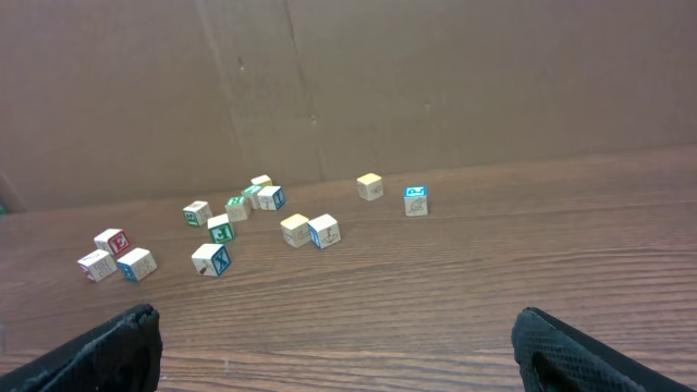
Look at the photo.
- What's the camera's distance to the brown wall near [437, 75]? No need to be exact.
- 55 cm
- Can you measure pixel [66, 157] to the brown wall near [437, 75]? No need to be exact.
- 78 cm
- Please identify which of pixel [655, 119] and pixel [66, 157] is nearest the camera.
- pixel [655, 119]
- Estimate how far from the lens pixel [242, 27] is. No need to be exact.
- 56 cm
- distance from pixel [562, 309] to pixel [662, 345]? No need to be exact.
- 7 cm
